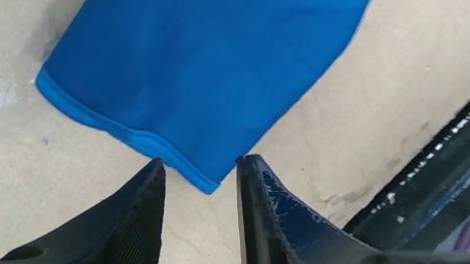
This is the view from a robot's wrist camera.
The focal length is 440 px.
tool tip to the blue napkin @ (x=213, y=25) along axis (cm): 6.4
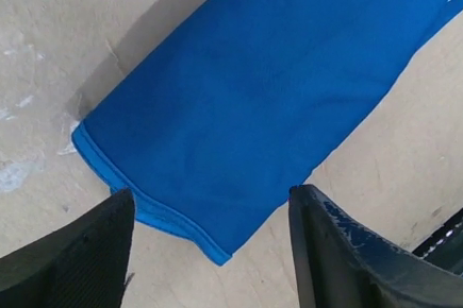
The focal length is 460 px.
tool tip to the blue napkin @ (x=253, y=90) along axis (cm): 5.8
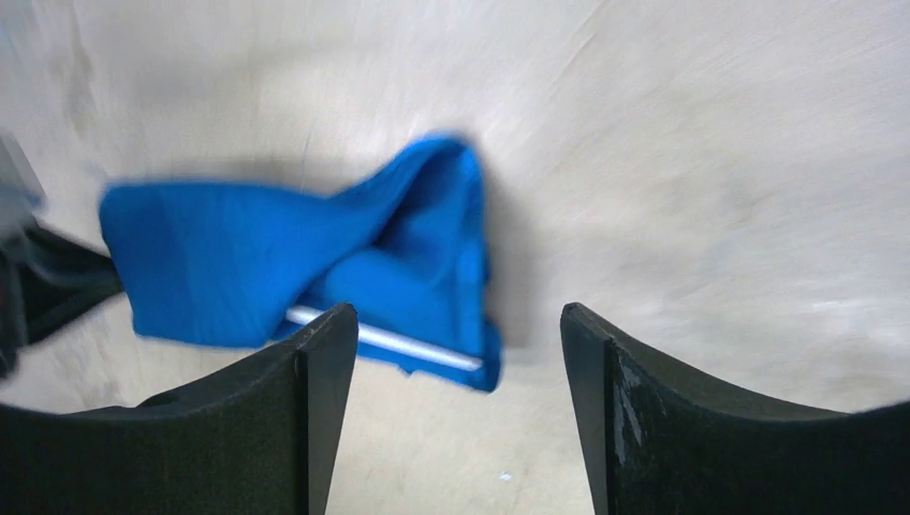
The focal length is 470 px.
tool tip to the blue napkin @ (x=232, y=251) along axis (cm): 7.7
